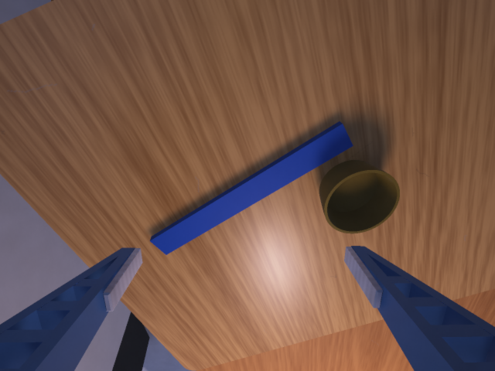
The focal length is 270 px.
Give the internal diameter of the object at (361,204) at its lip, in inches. 1.8 inches
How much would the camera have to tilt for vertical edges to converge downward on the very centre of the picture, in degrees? 31 degrees
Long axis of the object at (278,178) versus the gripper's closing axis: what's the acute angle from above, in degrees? 33 degrees
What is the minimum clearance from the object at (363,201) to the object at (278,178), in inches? 0.3 inches
